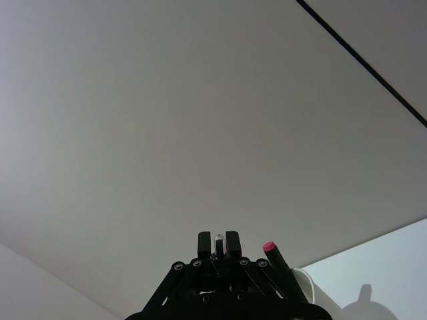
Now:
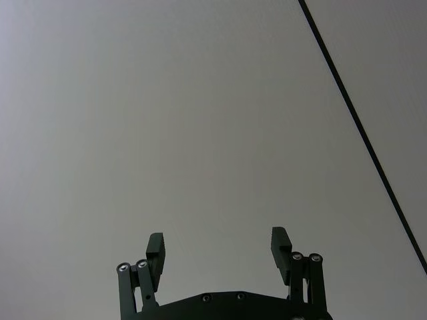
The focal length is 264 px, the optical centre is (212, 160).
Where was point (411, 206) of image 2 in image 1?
[376, 69]
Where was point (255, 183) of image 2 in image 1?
[240, 108]
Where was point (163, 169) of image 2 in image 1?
[164, 130]
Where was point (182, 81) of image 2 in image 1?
[144, 47]
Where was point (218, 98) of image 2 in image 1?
[178, 48]
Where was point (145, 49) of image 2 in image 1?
[103, 33]
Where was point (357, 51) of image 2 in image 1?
out of view
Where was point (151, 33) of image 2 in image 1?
[101, 16]
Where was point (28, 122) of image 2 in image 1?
[46, 140]
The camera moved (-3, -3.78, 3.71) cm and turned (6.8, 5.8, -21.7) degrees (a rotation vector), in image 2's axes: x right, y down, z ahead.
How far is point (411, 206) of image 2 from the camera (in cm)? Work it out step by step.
In image 1: (376, 69)
Lens distortion: small
Corrected for the turn = (376, 69) rotated by (-6.8, -5.8, 21.7) degrees = (353, 163)
Shift in x = 353 − 411 = -58 px
Pixels from centre = 353 − 212 = 141 px
Depth = (focal length × move right − pixels from centre × move ahead) ÷ shift = (264 × (-3) − 141 × 3.71) ÷ (-58) = (-792 − 523.11) ÷ (-58) = -1315.11 ÷ (-58) = 22.7 cm
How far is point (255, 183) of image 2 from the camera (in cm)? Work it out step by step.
In image 1: (240, 108)
Lens distortion: small
Corrected for the turn = (240, 108) rotated by (-6.8, -5.8, 21.7) degrees = (225, 148)
Shift in y = 148 − 183 = -35 px
Pixels from centre = 148 − 160 = -12 px
Depth = (focal length × move down − pixels from centre × move ahead) ÷ shift = (264 × (-3.78) − (-12) × 3.71) ÷ (-35) = (-997.92 − (-44.52)) ÷ (-35) = -953.4 ÷ (-35) = 27.2 cm
